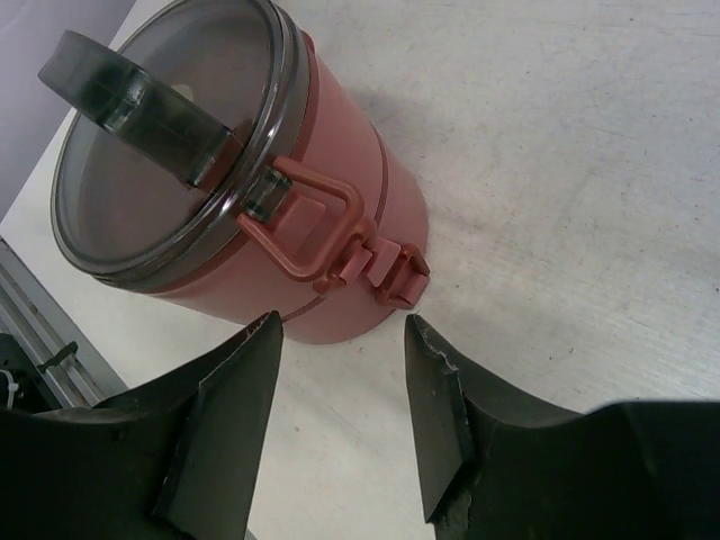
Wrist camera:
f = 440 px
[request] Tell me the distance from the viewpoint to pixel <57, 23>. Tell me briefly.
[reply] Pixel <57, 23> lies at roughly 59.7 centimetres from the camera.
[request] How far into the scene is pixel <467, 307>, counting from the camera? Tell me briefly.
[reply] In this image, the depth of pixel <467, 307> is roughly 25.5 centimetres.
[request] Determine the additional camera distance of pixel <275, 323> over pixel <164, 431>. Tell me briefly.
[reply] The depth of pixel <275, 323> exceeds that of pixel <164, 431> by 7.8 centimetres.
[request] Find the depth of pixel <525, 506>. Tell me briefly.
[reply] Pixel <525, 506> is at a depth of 5.2 centimetres.
